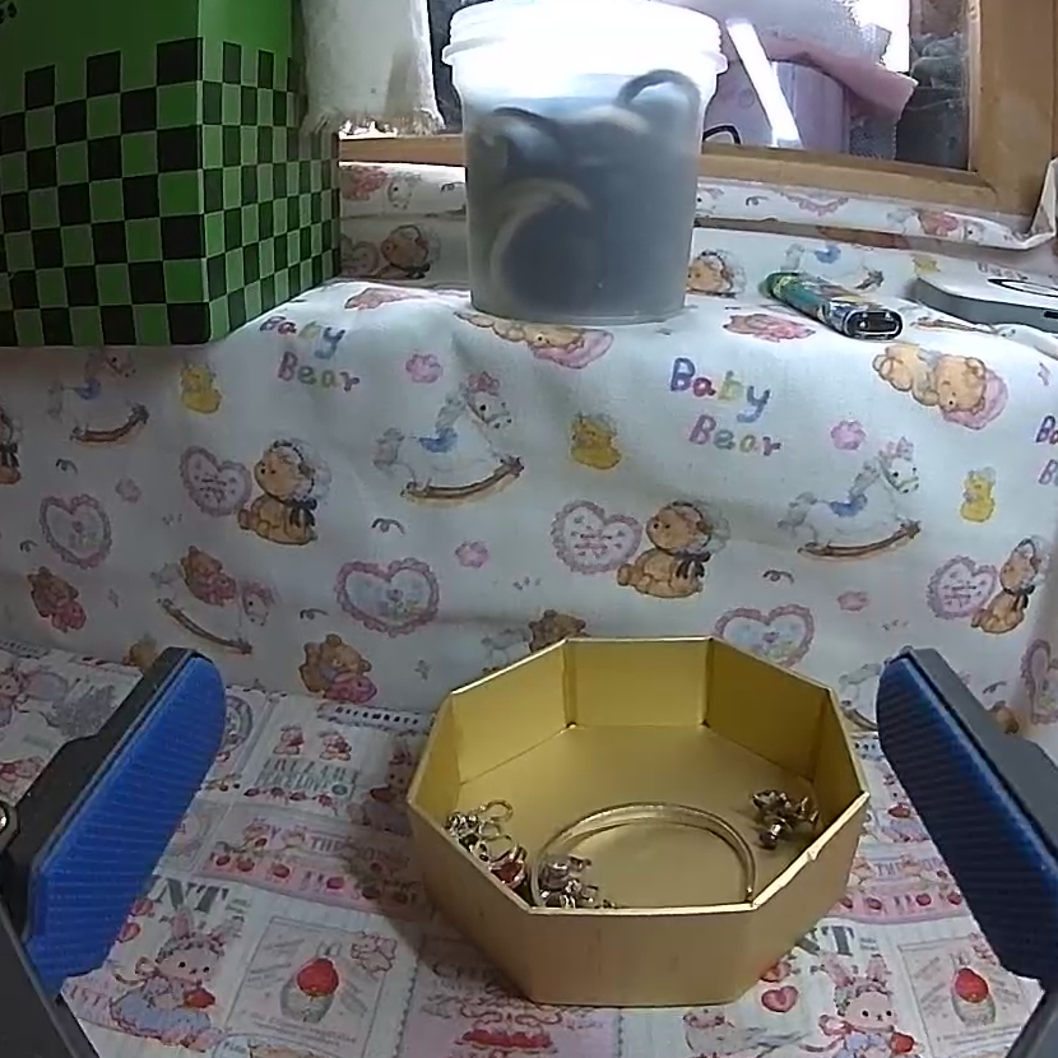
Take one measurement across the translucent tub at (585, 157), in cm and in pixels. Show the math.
Real span ≈ 7.8 cm
Opposite edges: (464, 159), (699, 159)
Span in pixels = 699 - 464 = 235 px
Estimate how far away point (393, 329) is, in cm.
23.9
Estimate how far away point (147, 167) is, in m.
0.199
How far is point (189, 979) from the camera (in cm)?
14.8
